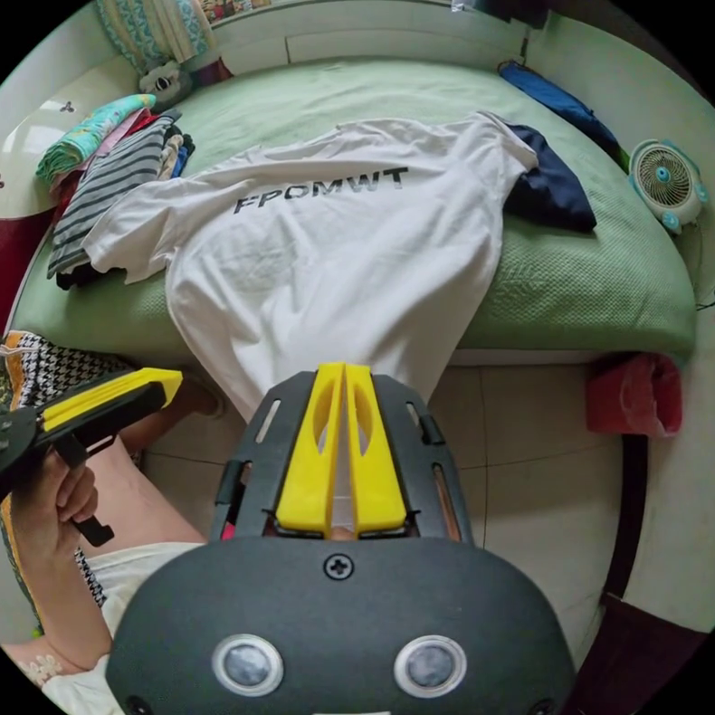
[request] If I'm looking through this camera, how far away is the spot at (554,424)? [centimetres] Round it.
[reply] 66 centimetres.
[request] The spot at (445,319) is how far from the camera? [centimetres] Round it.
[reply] Close to 28 centimetres.
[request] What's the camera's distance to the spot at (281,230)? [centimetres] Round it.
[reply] The depth is 32 centimetres.
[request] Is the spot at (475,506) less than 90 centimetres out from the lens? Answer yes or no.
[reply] Yes
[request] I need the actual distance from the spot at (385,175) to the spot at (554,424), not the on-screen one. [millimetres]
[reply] Close to 835 millimetres.
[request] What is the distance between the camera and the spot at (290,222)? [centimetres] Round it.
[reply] The camera is 32 centimetres from the spot at (290,222).
